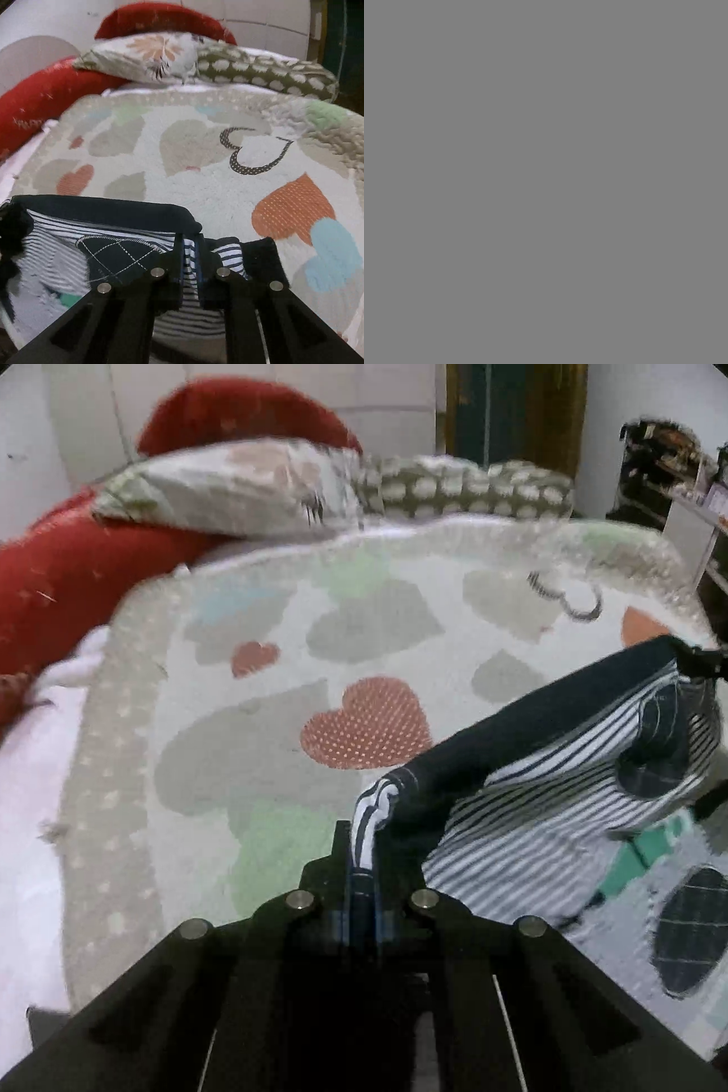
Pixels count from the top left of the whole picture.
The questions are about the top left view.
**Question:** Camera-to-blanket located at x=189, y=179 range?
**Answer:** Around 23.2 centimeters.

**Question:** Straight-line distance, the blanket located at x=189, y=179 to pixel x=236, y=156?
**Answer:** Around 7.8 centimeters.

**Question:** Estimate the distance that separates pixel x=230, y=105 and pixel x=168, y=261.
**Answer:** Around 35.1 centimeters.

**Question:** which is nearer, pixel x=230, y=105 or pixel x=236, y=156
**Answer:** Pixel x=236, y=156.

**Question:** Depth estimate for pixel x=318, y=117, please.
**Answer:** Around 21.4 centimeters.

